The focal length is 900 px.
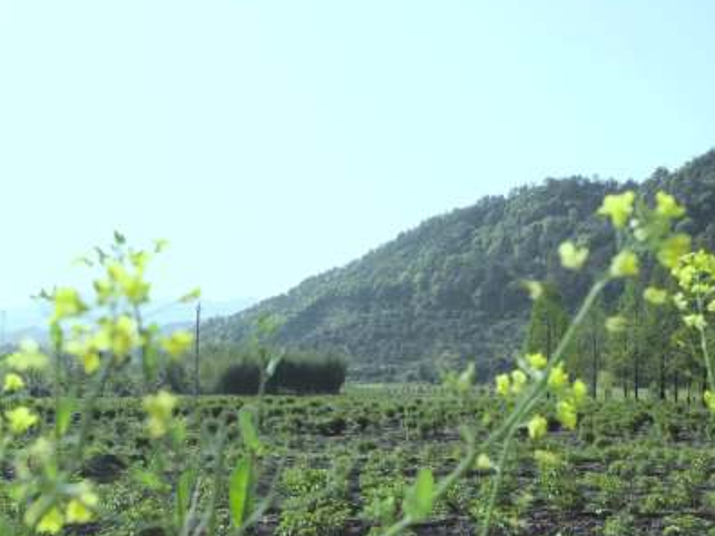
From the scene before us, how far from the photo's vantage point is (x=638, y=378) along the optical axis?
42143 mm

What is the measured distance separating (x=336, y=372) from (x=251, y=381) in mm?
10884

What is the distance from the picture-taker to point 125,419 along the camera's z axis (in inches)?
991

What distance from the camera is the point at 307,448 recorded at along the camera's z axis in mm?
18929

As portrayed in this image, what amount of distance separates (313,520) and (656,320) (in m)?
31.0

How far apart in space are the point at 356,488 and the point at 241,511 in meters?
10.6

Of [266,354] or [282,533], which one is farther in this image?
[282,533]

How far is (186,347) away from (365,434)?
22091 mm

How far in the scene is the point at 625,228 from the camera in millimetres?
1390

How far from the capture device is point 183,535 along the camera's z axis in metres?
1.31

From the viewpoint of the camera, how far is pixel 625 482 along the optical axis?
1195cm

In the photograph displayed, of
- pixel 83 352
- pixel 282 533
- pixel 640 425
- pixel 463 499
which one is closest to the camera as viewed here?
pixel 83 352

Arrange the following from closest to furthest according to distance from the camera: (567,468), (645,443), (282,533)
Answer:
(282,533) → (567,468) → (645,443)

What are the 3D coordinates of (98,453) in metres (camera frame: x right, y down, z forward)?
(-4.27, 3.09, 15.32)

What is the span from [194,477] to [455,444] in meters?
17.4

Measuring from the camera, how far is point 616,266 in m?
1.24

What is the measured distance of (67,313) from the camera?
1.23 metres

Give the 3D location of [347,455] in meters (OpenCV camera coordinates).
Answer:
(-0.17, 3.36, 16.11)

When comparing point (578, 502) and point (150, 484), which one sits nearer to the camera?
point (150, 484)

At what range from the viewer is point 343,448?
18123mm

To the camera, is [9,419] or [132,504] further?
[132,504]

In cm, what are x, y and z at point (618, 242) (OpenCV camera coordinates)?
(42, -4, 142)

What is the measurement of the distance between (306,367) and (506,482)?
166 feet
